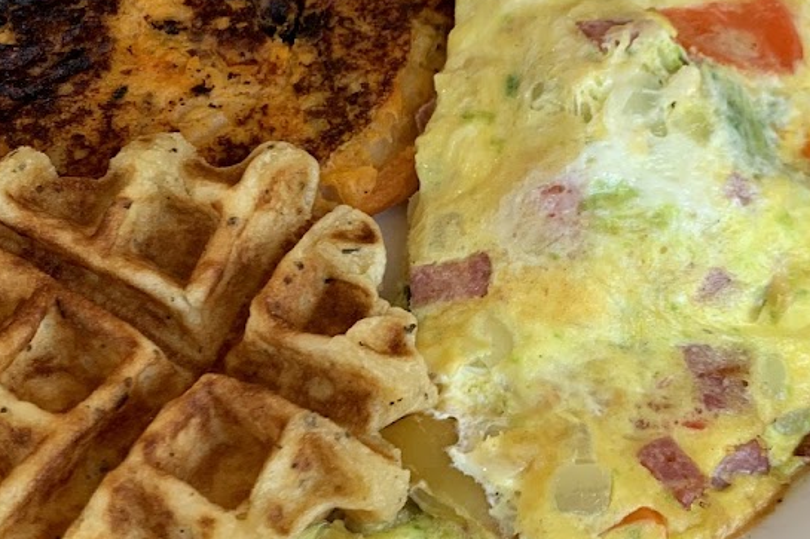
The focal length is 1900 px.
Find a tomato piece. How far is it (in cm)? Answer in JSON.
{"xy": [739, 33], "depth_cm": 42.4}
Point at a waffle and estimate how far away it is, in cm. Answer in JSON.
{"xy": [138, 374], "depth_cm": 37.7}
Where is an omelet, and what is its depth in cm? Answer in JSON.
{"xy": [613, 230], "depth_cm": 39.4}
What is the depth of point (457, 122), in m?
0.41
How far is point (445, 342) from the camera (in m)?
0.39
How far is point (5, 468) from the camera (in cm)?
36.8
